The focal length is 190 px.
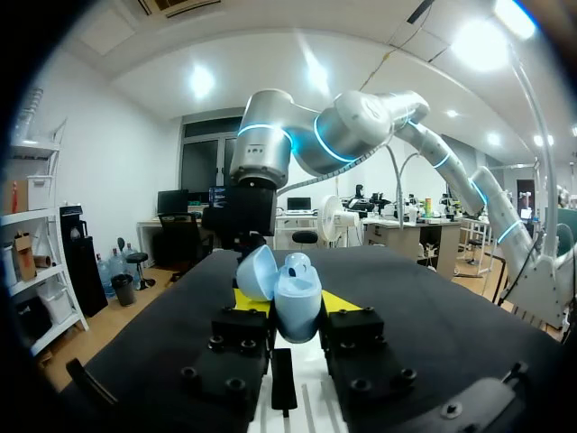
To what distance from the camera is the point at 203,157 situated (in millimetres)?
2716

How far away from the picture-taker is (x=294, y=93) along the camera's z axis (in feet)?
7.339

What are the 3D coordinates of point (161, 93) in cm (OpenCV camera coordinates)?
(-176.8, -166.4, 157.6)

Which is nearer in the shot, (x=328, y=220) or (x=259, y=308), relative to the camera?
(x=259, y=308)

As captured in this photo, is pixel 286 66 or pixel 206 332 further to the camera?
pixel 286 66

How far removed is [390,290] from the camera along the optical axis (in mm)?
345

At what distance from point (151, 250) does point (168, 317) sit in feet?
8.498

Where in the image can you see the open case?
[297,287]

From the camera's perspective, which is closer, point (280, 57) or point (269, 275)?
point (269, 275)

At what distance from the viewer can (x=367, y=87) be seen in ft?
6.416

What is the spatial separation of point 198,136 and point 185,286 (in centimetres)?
312.6

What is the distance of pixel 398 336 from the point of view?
7.94 inches

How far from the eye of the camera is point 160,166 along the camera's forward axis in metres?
2.269

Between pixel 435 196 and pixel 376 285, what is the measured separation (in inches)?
132.43

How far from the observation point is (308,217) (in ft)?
7.368

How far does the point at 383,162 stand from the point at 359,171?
0.462m

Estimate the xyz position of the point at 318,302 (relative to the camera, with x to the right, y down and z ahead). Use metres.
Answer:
(0.012, 0.044, 0.094)

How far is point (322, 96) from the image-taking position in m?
2.328
